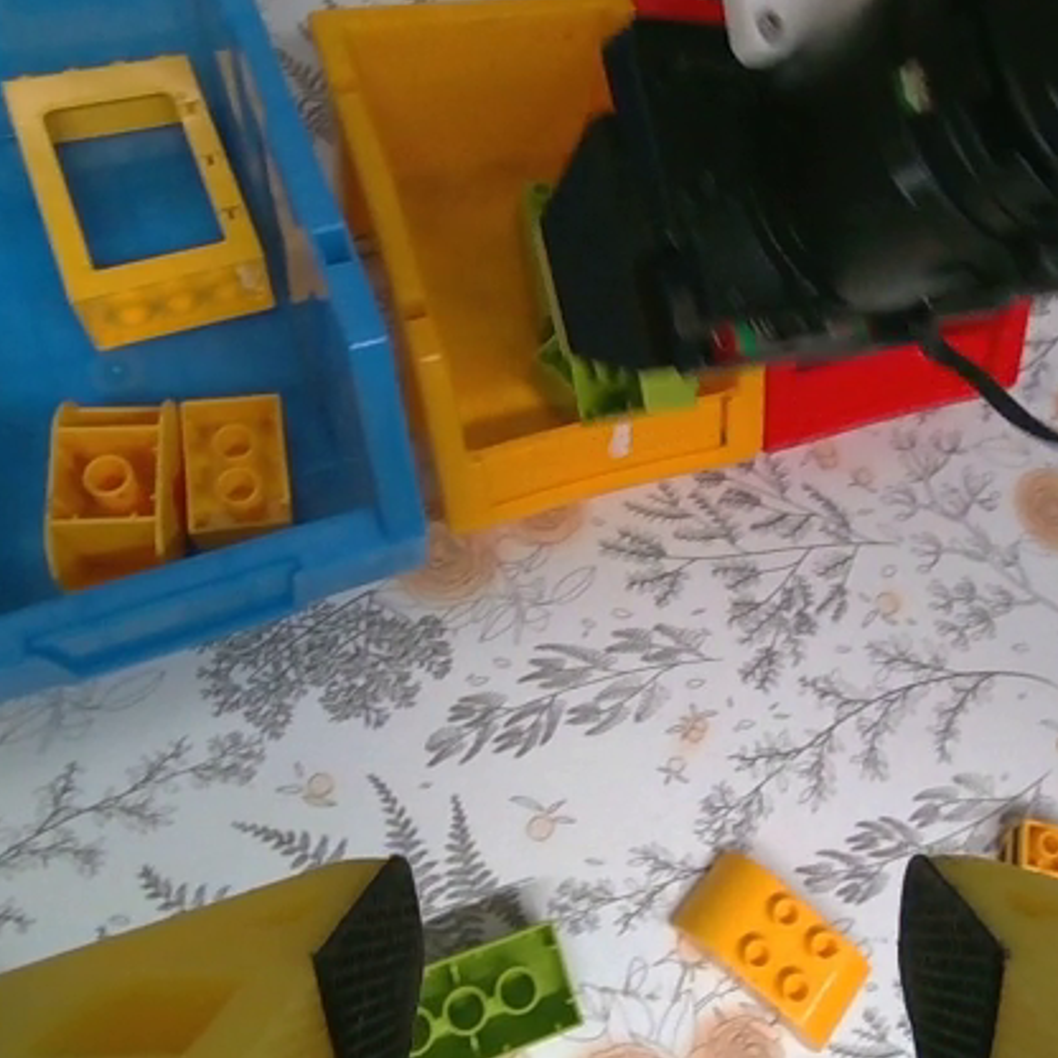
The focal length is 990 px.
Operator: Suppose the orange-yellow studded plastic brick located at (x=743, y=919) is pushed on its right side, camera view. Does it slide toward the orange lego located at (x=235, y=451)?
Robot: yes
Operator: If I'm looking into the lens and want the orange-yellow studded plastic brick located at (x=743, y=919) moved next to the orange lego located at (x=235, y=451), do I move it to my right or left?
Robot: right
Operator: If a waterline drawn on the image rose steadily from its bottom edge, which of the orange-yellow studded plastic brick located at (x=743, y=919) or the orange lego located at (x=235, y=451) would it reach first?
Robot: the orange-yellow studded plastic brick
